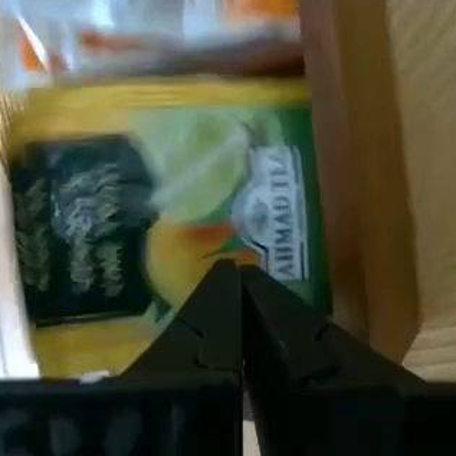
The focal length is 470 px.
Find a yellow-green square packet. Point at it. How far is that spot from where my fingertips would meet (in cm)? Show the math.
Where the fingertips would meet: pixel (244, 283), depth ≈ 11.0 cm
Yellow-green square packet: pixel (163, 163), depth ≈ 12.2 cm
Ahead = object depth − fingertip depth = 12.2 − 11.0 = 1.2 cm
Right of the fingertips ≈ -2.0 cm
Down from the fingertips ≈ -2.9 cm
Straight-line distance = √(ahead² + right² + down²) = √(1.2² + (-2.0)² + (-2.9)²) = 3.7 cm
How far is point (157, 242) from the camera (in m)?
0.123
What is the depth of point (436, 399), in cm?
3.6
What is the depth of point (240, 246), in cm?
12.1
